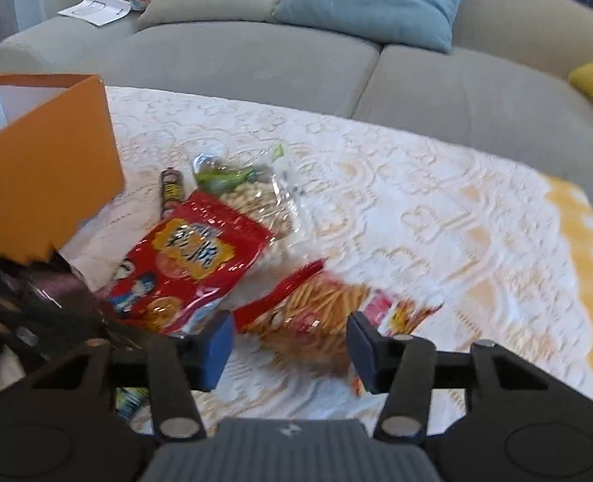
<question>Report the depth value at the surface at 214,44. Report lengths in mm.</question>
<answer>711 mm</answer>
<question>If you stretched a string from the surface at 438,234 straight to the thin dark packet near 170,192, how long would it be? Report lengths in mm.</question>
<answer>231 mm</answer>
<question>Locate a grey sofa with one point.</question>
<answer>247,61</answer>
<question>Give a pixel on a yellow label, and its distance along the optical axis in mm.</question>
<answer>192,262, 223 mm</answer>
